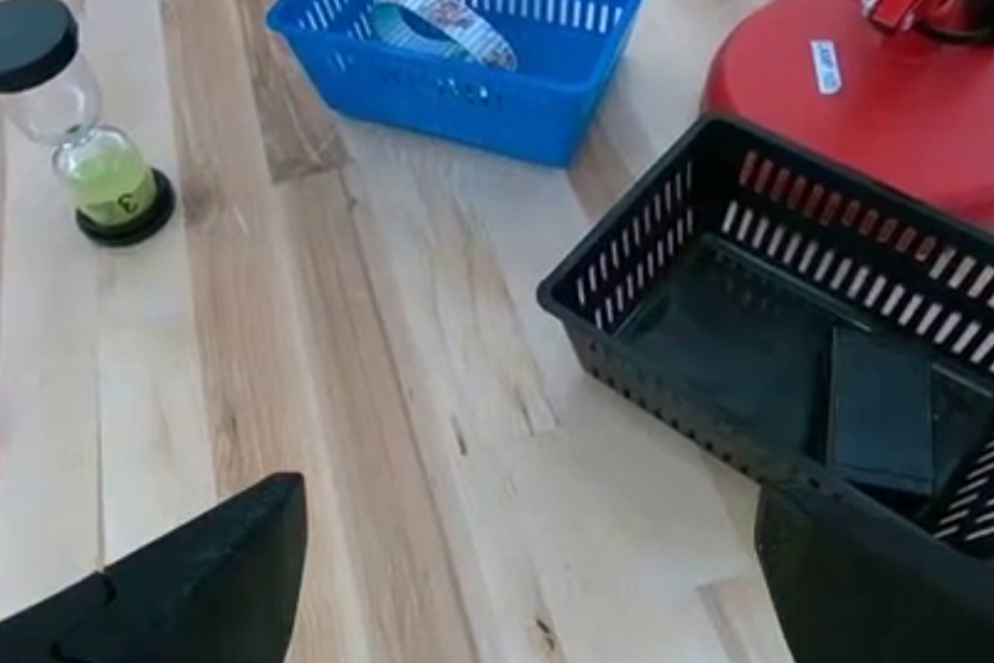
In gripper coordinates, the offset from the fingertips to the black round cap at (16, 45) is 17.4 centimeters left, 6.5 centimeters up and 22.1 centimeters forward.
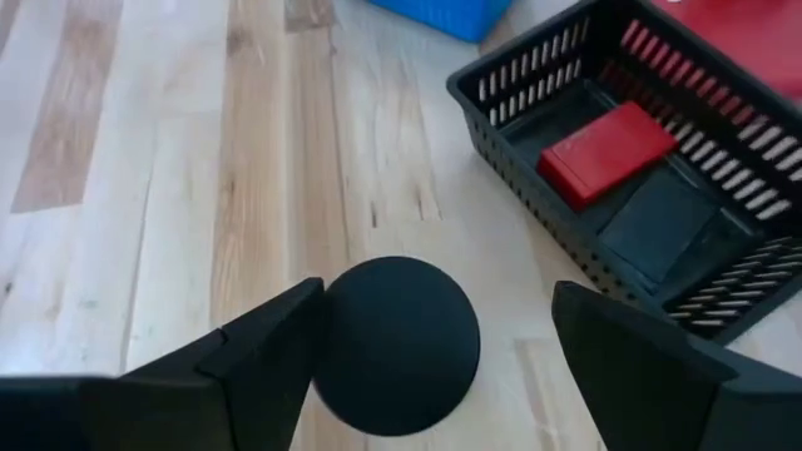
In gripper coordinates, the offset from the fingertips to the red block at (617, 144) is 10.2 centimeters right, 2.2 centimeters up and 11.9 centimeters forward.
